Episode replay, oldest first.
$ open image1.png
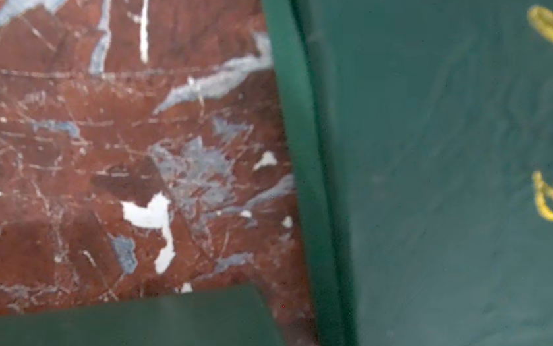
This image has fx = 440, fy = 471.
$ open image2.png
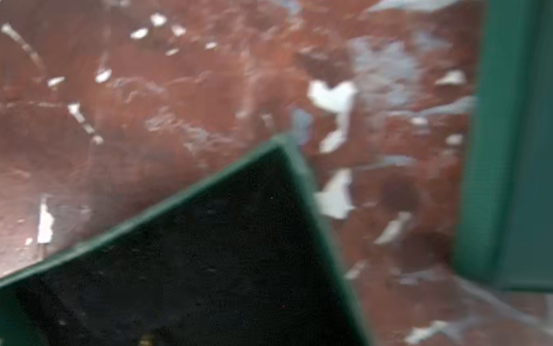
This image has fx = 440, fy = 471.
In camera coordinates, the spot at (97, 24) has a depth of 5 in.
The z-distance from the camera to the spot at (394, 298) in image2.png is 5 in.
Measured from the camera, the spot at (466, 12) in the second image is 5 in away.
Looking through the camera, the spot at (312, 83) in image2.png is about 5 in away.
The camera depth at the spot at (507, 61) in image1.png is 3 in.
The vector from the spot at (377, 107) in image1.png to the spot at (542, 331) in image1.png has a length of 2 in.
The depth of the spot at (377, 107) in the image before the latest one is 3 in.
